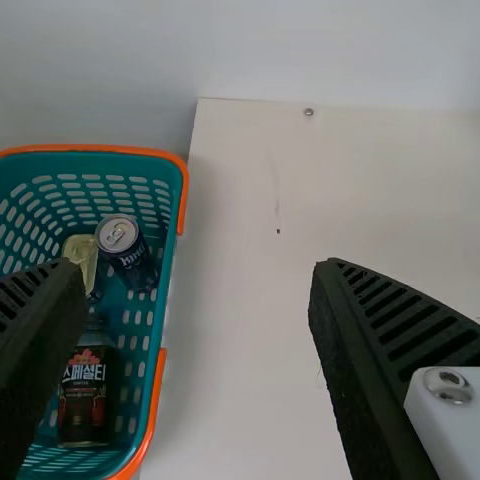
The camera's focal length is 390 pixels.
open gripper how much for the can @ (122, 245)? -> 5.2cm
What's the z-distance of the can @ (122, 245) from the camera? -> 47.8cm
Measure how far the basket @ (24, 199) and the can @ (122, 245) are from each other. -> 18.1cm
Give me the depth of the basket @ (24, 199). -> 54.5cm
